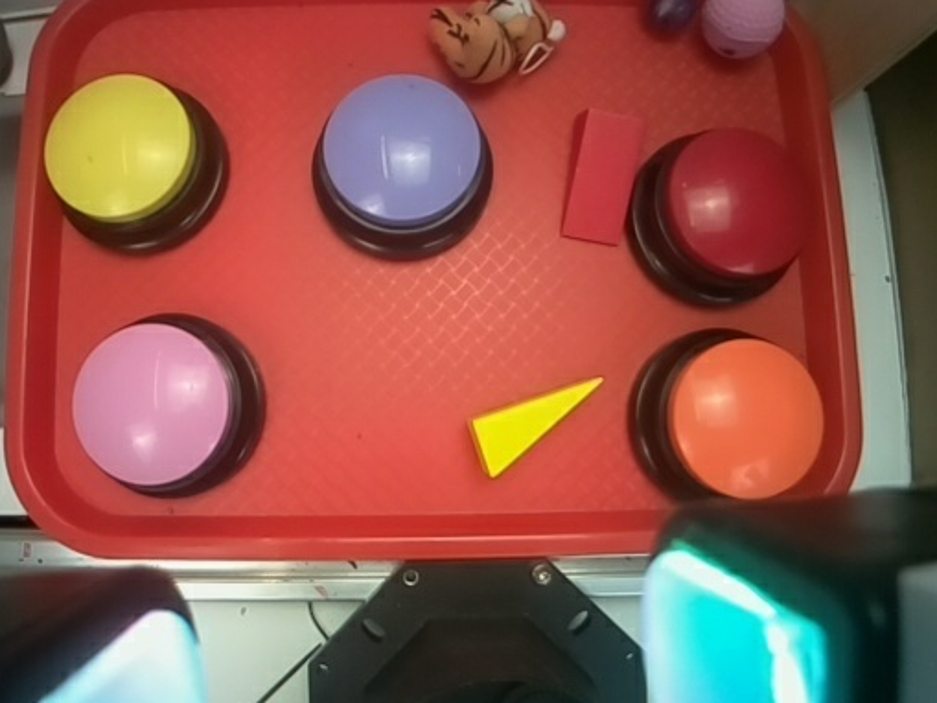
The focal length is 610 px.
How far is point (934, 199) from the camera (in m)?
0.29
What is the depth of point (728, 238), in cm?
26.8
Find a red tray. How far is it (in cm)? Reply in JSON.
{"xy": [378, 354], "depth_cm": 29.4}
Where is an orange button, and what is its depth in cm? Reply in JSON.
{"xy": [746, 405], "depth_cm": 25.9}
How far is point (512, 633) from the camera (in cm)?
25.1
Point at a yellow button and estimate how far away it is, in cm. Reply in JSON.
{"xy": [120, 142], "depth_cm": 26.5}
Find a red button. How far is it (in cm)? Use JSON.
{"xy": [739, 197], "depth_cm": 26.6}
